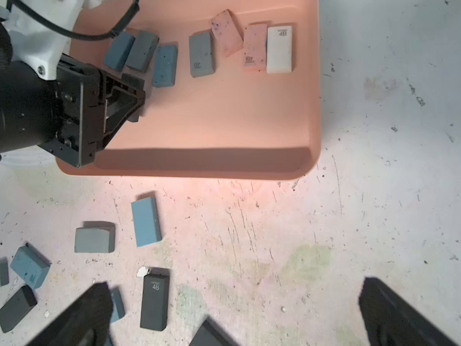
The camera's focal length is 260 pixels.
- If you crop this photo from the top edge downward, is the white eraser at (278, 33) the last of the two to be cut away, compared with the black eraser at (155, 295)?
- No.
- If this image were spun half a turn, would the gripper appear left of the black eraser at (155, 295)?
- Yes.
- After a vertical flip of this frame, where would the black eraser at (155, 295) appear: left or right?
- Left.
